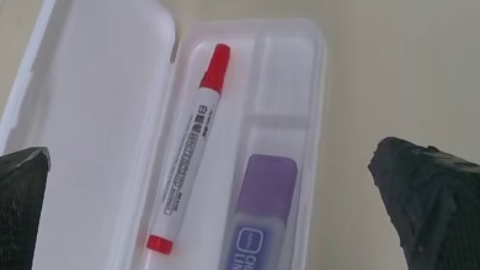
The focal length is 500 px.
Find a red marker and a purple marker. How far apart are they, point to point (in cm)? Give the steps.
Red marker: pixel (169, 210), depth: about 26.8 cm
Purple marker: pixel (251, 253), depth: about 24.9 cm
Gap in the image plane: about 4.6 cm
Depth gap = 26.8 - 24.9 = 1.9 cm
Total distance = sqrt(gap in the image plane^2 + depth gap^2) = sqrt(4.6^2 + 1.9^2) = 5.0 cm
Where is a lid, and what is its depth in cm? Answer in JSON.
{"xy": [88, 93], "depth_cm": 25.8}
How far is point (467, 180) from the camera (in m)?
0.074
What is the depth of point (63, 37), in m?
0.245
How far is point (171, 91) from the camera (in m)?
0.298
